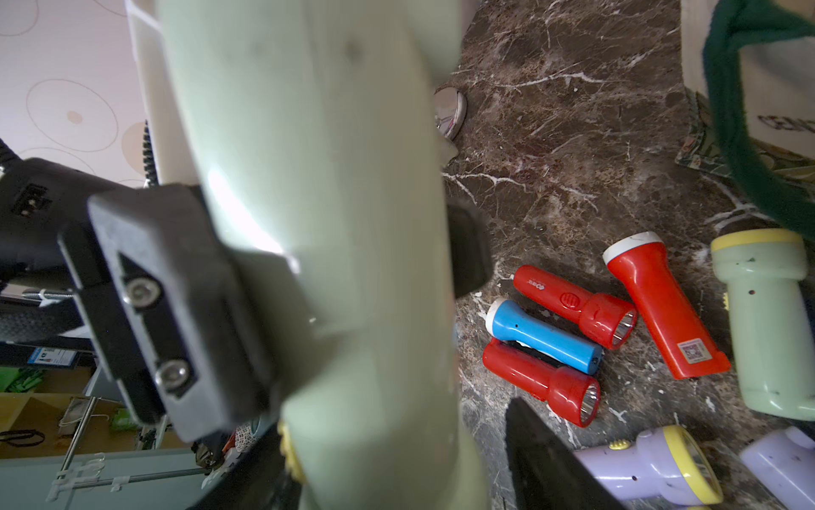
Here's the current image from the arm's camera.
To bring the tool in line with the red flashlight at (604, 315), nudge it right.
